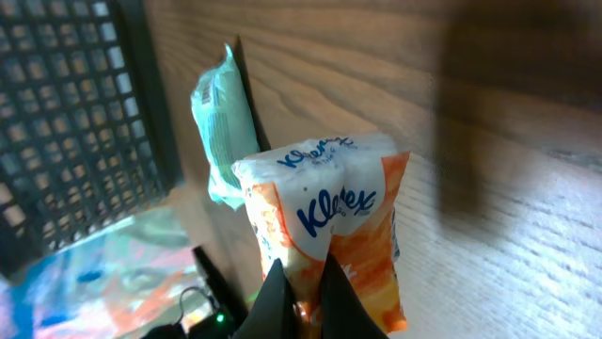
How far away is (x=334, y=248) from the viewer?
0.091 metres

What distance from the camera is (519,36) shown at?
8.6 cm

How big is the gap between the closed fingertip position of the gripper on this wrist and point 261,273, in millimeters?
296

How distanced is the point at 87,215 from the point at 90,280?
634 millimetres

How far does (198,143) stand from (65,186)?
0.214 metres

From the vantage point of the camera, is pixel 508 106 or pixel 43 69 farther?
pixel 43 69

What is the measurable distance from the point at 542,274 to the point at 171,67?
0.418 meters

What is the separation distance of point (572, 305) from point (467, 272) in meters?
0.034

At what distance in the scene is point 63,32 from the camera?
0.378 metres

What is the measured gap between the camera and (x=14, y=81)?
36.3 cm

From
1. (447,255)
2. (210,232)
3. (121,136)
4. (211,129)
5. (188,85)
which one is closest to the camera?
(447,255)

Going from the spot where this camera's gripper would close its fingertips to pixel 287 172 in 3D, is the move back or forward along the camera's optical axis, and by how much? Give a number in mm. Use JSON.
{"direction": "back", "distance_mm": 17}

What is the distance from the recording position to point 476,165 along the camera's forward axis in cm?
10.8

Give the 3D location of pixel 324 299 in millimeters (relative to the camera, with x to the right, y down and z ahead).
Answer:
(6, 30, 70)

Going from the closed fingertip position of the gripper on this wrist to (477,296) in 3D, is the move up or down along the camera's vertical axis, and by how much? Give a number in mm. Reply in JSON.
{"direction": "down", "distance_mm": 18}

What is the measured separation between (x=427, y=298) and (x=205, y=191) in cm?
37.7

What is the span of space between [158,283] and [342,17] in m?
1.181

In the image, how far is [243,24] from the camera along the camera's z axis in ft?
0.686

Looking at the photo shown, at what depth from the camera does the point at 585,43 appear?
7.6 cm

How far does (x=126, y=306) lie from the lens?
3.403 feet

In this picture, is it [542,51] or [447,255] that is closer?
[542,51]

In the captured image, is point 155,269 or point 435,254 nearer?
point 435,254

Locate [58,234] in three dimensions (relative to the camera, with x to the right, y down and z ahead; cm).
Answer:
(-36.2, 9.9, 45.7)

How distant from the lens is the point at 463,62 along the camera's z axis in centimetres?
10.0

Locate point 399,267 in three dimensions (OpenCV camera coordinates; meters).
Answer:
(0.053, 0.053, 0.161)

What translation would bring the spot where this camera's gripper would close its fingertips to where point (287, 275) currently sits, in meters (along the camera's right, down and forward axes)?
(-0.003, -0.007, -0.017)

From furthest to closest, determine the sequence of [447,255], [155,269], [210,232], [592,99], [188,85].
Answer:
[155,269] → [210,232] → [188,85] → [447,255] → [592,99]
